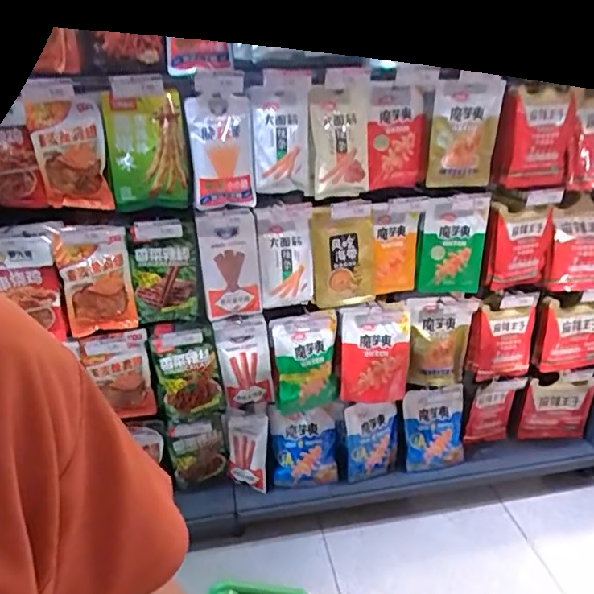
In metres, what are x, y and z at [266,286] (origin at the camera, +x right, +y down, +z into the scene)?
(-0.080, -0.029, 1.411)

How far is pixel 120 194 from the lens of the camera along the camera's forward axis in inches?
48.51

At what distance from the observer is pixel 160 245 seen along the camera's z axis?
1.33 m

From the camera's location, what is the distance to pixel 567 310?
5.272ft

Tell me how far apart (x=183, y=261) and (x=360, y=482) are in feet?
2.87

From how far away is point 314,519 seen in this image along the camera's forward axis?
5.311ft

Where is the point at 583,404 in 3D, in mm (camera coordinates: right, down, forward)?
(937, 352, 1751)

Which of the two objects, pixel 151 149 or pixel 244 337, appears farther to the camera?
pixel 244 337

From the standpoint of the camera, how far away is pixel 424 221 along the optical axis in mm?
1384

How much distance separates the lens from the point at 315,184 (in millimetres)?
1346

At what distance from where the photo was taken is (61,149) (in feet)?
3.93

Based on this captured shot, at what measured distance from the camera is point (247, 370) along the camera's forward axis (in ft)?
4.85

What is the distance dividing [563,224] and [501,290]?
0.29 meters

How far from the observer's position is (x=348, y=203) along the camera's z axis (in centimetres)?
127.0

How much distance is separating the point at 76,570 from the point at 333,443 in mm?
1392

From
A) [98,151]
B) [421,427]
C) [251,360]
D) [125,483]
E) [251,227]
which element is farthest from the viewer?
[421,427]

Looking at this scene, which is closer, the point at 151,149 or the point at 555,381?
the point at 151,149

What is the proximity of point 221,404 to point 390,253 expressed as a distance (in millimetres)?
626

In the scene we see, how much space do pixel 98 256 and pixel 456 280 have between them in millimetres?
940

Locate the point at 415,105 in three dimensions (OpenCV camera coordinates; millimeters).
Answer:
(302, -486, 1360)

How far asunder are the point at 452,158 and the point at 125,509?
4.230 feet

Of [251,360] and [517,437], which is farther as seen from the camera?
[517,437]

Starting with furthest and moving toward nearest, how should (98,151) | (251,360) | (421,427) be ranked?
(421,427) → (251,360) → (98,151)
